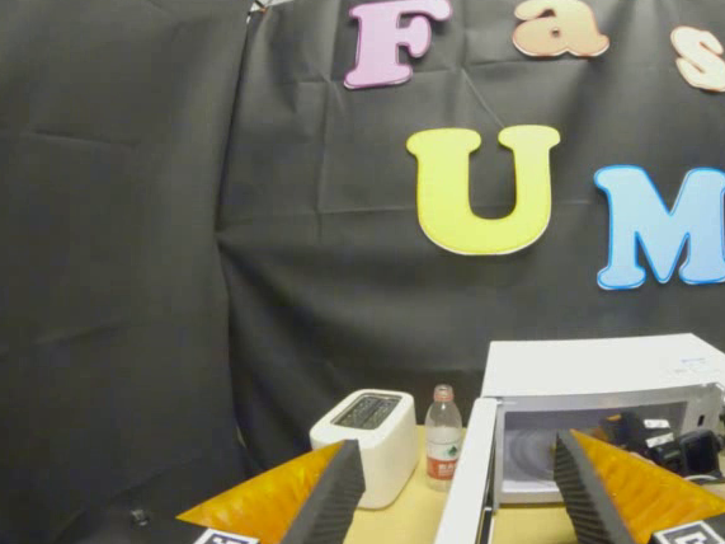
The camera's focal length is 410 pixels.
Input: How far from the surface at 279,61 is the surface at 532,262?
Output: ~946 mm
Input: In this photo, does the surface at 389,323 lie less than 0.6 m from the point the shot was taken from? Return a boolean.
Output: false
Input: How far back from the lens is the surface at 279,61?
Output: ~1029 mm
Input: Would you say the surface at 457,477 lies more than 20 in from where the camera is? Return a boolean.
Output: false
